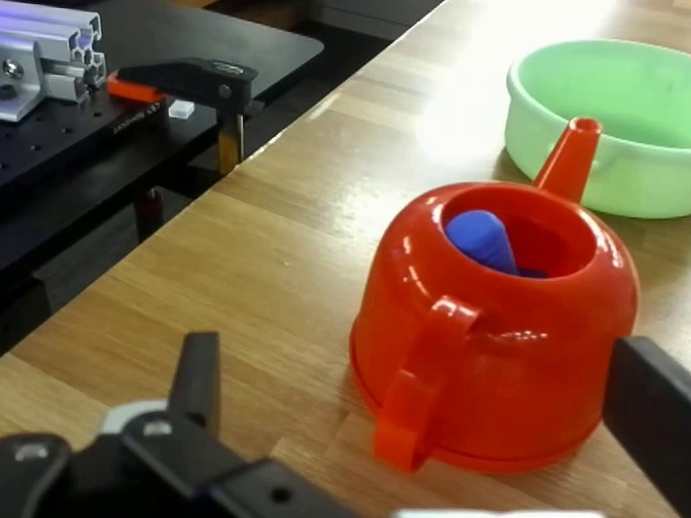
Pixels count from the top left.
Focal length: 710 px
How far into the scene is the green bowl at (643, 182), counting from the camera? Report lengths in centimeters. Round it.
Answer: 42 cm
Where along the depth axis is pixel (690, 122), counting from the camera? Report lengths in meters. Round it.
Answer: 0.52 m
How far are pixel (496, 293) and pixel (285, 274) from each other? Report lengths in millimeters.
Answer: 152 mm
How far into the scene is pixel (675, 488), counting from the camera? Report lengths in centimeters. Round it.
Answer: 14 cm
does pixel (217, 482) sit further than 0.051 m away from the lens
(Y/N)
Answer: Y
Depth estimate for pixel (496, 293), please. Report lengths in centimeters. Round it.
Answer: 25 cm
